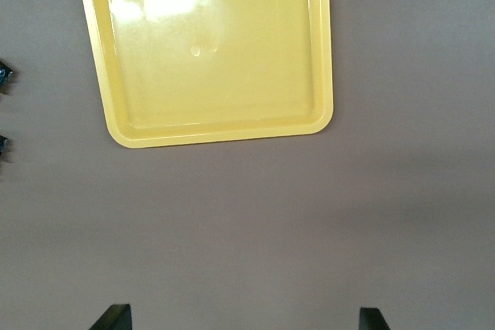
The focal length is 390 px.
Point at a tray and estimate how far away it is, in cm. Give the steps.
Position in the image: (210, 32)
Edge pixels: (93, 52), (329, 32)
Size in pixels = sqrt((329 - 93)^2 + (52 - 32)^2) = 237 px
Real size ≈ 33.2 cm
Depth = focal length * real size / size in pixels = 390 * 33.2 / 237 = 54.6 cm
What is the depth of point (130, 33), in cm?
56.0
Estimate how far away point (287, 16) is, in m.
0.561
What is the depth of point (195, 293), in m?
0.681
